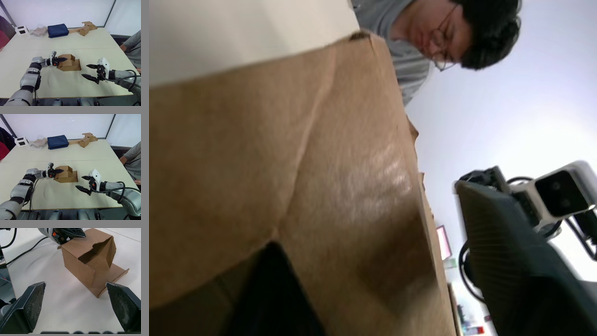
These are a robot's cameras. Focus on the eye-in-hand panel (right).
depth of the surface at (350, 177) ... 2.5 inches
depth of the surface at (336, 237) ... 2.5 inches
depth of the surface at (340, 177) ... 2.5 inches
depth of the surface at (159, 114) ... 2.8 inches
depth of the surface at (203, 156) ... 2.4 inches
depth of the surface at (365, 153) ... 2.6 inches
